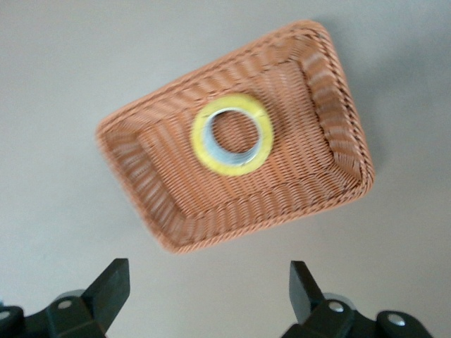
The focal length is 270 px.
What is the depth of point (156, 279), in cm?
55.9
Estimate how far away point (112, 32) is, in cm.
40.6
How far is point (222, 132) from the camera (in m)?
0.434
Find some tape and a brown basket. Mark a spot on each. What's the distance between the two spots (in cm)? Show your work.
Tape: pixel (221, 161), depth ≈ 40.0 cm
Brown basket: pixel (317, 169), depth ≈ 42.9 cm
Offset in the image plane ≈ 15.0 cm
Depth offset = 42.9 - 40.0 = 2.9 cm
Distance = √(offset in the image plane² + depth offset²) = √(15.0² + 2.9²) = 15.3 cm
